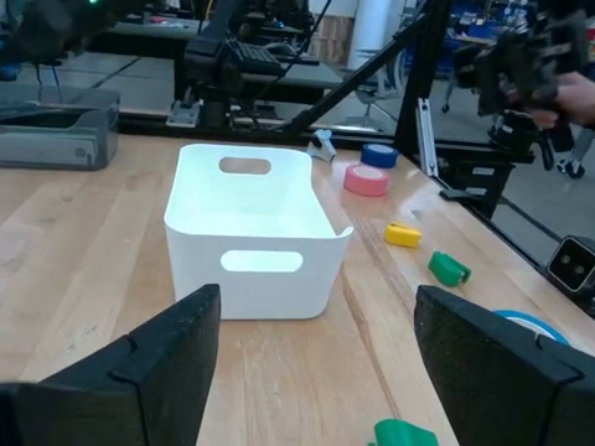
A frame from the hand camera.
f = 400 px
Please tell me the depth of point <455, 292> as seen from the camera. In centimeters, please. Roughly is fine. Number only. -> 39
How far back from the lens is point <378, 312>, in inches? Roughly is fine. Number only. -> 14
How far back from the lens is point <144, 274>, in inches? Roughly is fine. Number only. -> 14
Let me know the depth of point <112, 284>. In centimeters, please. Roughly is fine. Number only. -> 34
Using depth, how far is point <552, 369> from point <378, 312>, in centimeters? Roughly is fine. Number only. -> 29
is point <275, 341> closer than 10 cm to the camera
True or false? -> False.
